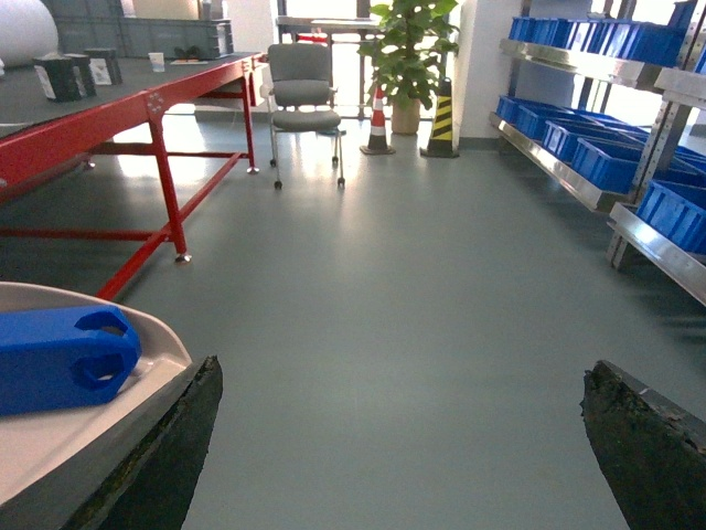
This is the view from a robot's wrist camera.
point (664, 219)/the tray located at (65, 430) farther from lens	point (664, 219)
point (95, 421)/point (87, 134) farther from lens	point (87, 134)
point (671, 255)/point (156, 404) farther from lens	point (671, 255)
point (75, 390)/point (215, 369) farther from lens	point (75, 390)
point (95, 421) to the tray located at (65, 430) straight line	0.6 inches
